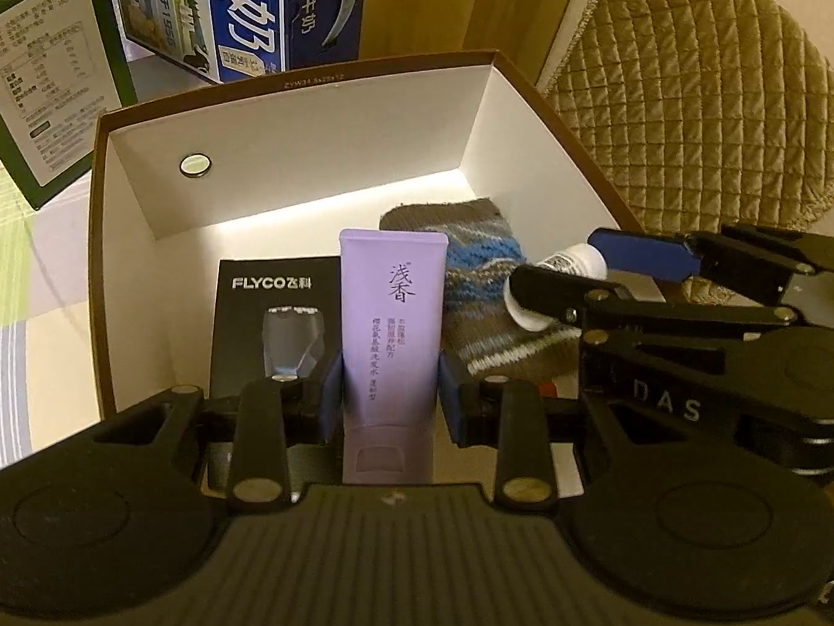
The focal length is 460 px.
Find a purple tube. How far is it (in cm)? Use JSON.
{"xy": [393, 312], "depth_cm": 13.9}
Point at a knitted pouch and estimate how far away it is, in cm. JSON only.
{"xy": [467, 262], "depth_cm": 27.6}
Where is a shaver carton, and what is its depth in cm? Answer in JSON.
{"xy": [269, 312], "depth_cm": 23.3}
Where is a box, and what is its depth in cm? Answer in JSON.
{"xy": [295, 151], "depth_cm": 28.1}
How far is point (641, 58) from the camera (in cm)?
50.5
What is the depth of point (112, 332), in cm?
15.8
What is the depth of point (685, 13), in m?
0.427
